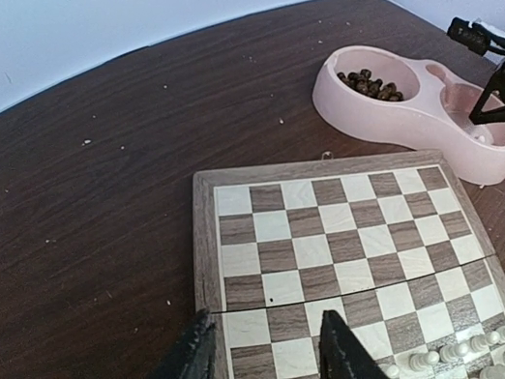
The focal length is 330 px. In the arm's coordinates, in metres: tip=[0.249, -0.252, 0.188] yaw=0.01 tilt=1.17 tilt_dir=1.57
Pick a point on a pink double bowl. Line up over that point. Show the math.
Pink double bowl: pixel (431, 118)
Spot straight below the gripper: (261, 369)
Error right in the image ≈ 0.202 m
Error up in the image ≈ 0.255 m
Image right, in the arm's axes = (cos(yaw), sin(yaw)) = (cos(0.01), sin(0.01)) = (1.000, 0.010)
Image up, in the arm's axes = (-sin(yaw), cos(yaw)) = (-0.010, 1.000)
Move = error right × image right + error up × image up = 0.202 × (1.000, 0.010) + 0.255 × (-0.010, 1.000) = (0.199, 0.257) m
New position = tip + move = (0.249, -0.252) + (0.199, 0.257) = (0.448, 0.005) m
Distance to move = √(0.199² + 0.257²) = 0.325 m
Lined up already (within 0.02 m)? 0.325 ≥ 0.02, so no
